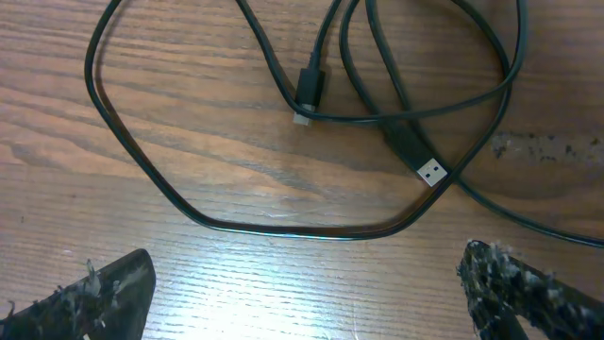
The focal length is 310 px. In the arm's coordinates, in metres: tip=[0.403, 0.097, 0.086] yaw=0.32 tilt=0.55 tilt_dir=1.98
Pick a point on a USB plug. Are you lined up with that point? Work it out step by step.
USB plug: at (431, 171)
Going straight down, the gripper lands at: (308, 244)
Gap right in the image ≈ 0.073 m
Gap up in the image ≈ 0.044 m
Image right, in the arm's axes = (cos(yaw), sin(yaw)) = (cos(0.32), sin(0.32)) = (0.949, 0.315)
Image up, in the arm's axes = (-sin(yaw), cos(yaw)) = (-0.315, 0.949)
Move = gap right × image right + gap up × image up = 0.073 × (0.949, 0.315) + 0.044 × (-0.315, 0.949) = (0.055, 0.065) m
Goal = tip + move = (0.403, 0.097) + (0.055, 0.065) = (0.458, 0.162) m
Distance to move = √(0.055² + 0.065²) = 0.085 m
Lined up (within 0.02 m)? 0.085 ≥ 0.02, so no
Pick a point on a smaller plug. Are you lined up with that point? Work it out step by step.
Smaller plug: at (305, 94)
Going straight down, the gripper lands at: (308, 244)
Gap right in the image ≈ -0.002 m
Gap up in the image ≈ 0.090 m
Image right, in the arm's axes = (cos(yaw), sin(yaw)) = (cos(0.32), sin(0.32)) = (0.949, 0.315)
Image up, in the arm's axes = (-sin(yaw), cos(yaw)) = (-0.315, 0.949)
Move = gap right × image right + gap up × image up = -0.002 × (0.949, 0.315) + 0.090 × (-0.315, 0.949) = (-0.030, 0.085) m
Goal = tip + move = (0.403, 0.097) + (-0.030, 0.085) = (0.373, 0.182) m
Distance to move = √((-0.030)² + 0.085²) = 0.090 m
Lined up (within 0.02 m)? 0.090 ≥ 0.02, so no
